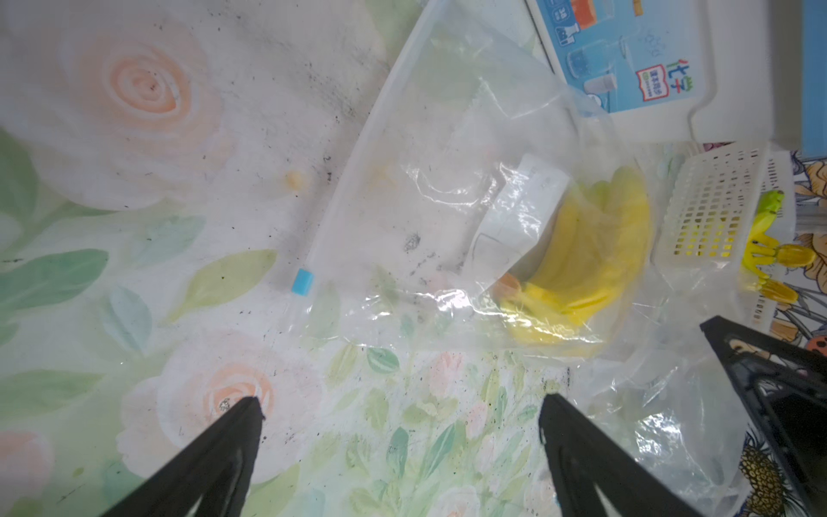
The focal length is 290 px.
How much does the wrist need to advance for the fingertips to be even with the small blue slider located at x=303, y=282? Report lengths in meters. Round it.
Still 0.10 m.
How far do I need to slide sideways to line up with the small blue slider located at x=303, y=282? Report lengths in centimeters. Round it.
My estimate is 7 cm left.
